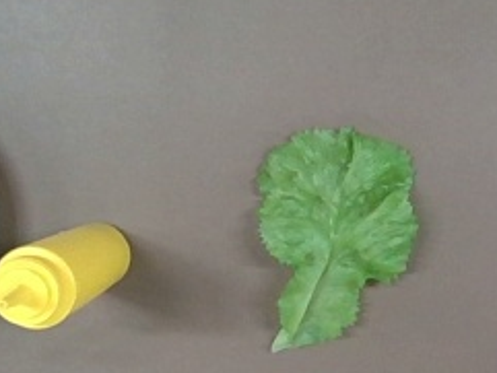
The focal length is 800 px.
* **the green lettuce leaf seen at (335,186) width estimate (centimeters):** 11
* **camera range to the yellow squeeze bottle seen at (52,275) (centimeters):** 44
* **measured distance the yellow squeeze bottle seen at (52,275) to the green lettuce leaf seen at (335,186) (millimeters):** 206
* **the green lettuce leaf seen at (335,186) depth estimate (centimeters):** 56
